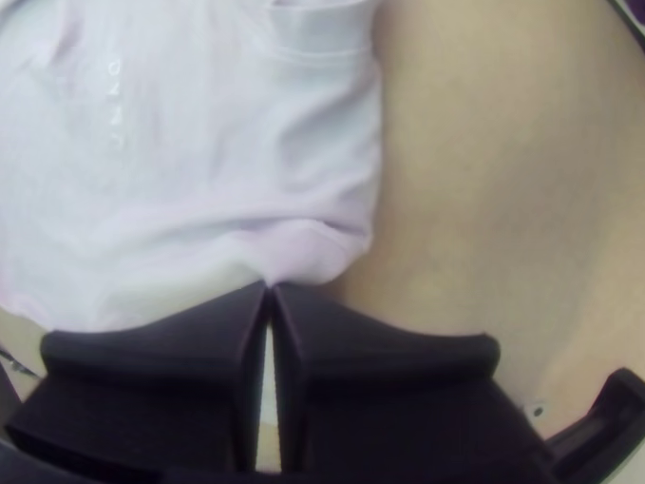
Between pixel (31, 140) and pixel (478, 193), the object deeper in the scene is pixel (31, 140).
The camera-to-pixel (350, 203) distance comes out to 0.146 m.
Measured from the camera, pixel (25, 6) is 0.135 m away.
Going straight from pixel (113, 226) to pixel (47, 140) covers 0.093 m.
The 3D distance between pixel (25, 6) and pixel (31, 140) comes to 0.136 m.
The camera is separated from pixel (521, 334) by 0.168 m.
